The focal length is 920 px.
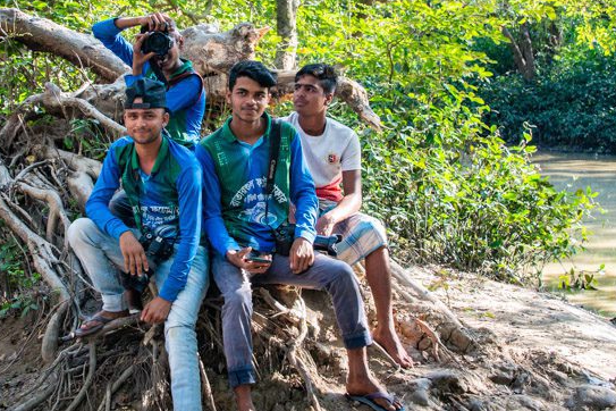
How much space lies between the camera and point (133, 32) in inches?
255

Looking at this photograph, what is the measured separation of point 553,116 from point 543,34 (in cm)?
327

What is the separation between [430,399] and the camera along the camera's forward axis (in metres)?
4.44

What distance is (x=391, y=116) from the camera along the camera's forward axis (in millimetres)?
8584

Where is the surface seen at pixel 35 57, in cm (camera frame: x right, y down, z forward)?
(-206, -112, 685)

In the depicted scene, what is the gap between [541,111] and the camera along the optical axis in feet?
85.5

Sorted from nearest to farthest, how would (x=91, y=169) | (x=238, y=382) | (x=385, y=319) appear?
1. (x=238, y=382)
2. (x=385, y=319)
3. (x=91, y=169)

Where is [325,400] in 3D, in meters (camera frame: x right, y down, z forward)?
(0.07, 0.88, 4.27)

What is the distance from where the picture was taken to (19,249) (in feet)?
17.6

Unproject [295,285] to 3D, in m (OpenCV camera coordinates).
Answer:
(-0.06, 0.38, 4.42)

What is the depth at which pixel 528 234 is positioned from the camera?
29.4ft

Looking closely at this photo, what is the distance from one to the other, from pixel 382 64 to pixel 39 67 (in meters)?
3.88

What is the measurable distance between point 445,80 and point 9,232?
537 centimetres

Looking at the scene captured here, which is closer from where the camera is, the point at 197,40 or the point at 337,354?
the point at 337,354

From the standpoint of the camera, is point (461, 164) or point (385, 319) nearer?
point (385, 319)

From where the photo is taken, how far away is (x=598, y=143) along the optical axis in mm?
24549

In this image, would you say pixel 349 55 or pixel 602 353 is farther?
pixel 349 55

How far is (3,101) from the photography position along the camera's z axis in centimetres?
652

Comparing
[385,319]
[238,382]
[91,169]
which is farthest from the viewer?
[91,169]

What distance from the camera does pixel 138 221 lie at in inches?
162

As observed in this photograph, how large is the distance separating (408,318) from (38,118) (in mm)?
2877

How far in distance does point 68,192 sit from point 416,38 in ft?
18.3

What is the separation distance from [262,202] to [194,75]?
0.85 metres
